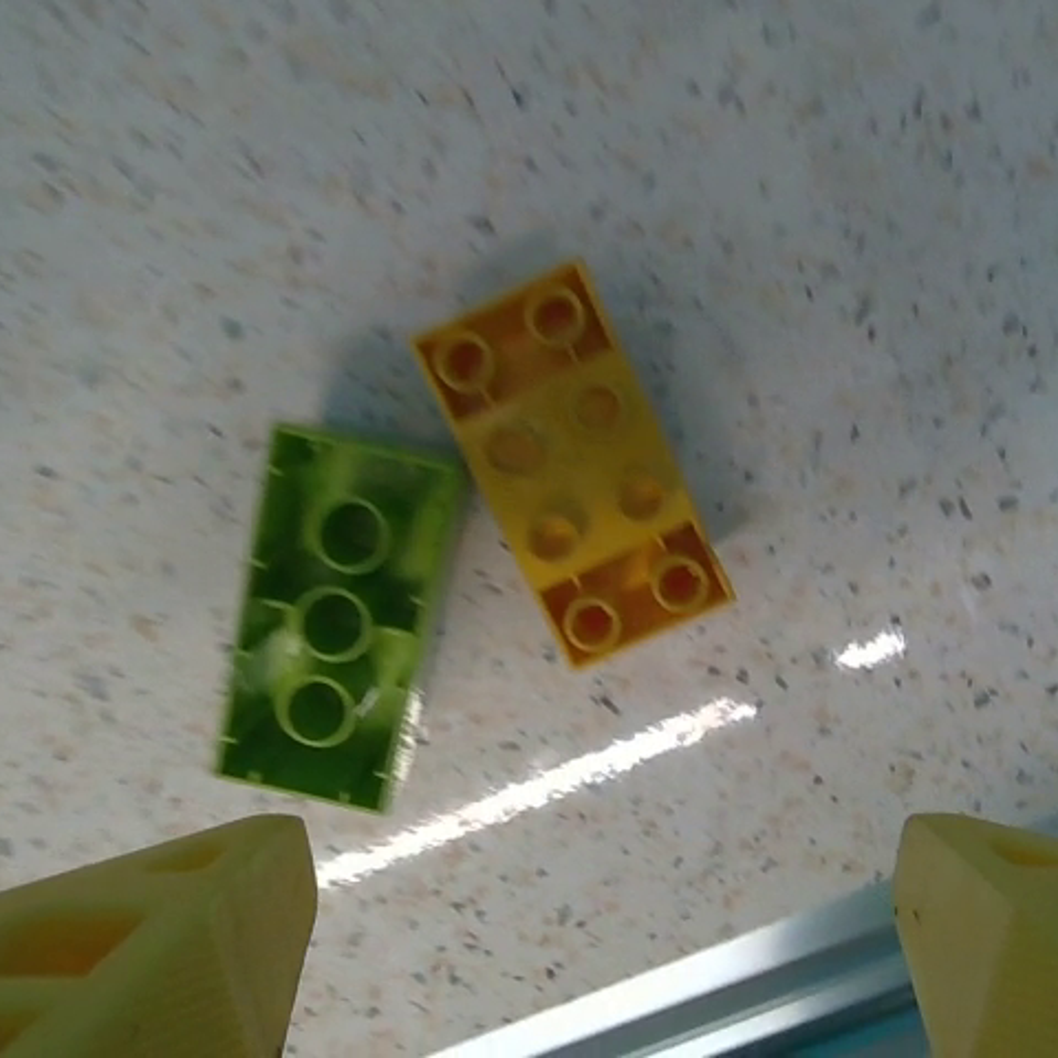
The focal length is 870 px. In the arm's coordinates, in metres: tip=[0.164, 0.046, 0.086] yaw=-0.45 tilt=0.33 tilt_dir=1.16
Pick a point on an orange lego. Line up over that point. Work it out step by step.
Orange lego: pixel (545, 402)
Spot straight below the gripper: (606, 663)
Error right in the image ~ -0.010 m
Error up in the image ~ 0.050 m
Image right, in the arm's axes = (cos(yaw), sin(yaw)) = (cos(-0.45), sin(-0.45)) = (0.900, -0.435)
Image up, in the arm's axes = (-sin(yaw), cos(yaw)) = (0.435, 0.900)
Move = error right * image right + error up * image up = -0.010 * (0.900, -0.435) + 0.050 * (0.435, 0.900) = (0.013, 0.049) m
Target = tip + move = (0.164, 0.046) + (0.013, 0.049) = (0.177, 0.095) m
Distance to move = sqrt(0.013**2 + 0.049**2) = 0.051 m
Already lined up (within 0.02 m)? 0.051 >= 0.02, so no
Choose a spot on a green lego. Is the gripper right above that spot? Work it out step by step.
Green lego: pixel (358, 519)
Spot straight below the gripper: (606, 663)
Error right in the image ~ -0.042 m
Error up in the image ~ 0.031 m
Image right, in the arm's axes = (cos(yaw), sin(yaw)) = (cos(-0.45), sin(-0.45)) = (0.900, -0.435)
Image up, in the arm's axes = (-sin(yaw), cos(yaw)) = (0.435, 0.900)
Move = error right * image right + error up * image up = -0.042 * (0.900, -0.435) + 0.031 * (0.435, 0.900) = (-0.024, 0.046) m
Target = tip + move = (0.164, 0.046) + (-0.024, 0.046) = (0.140, 0.092) m
Distance to move = sqrt((-0.024)**2 + 0.046**2) = 0.052 m
Lined up (within 0.02 m)? 0.052 >= 0.02, so no
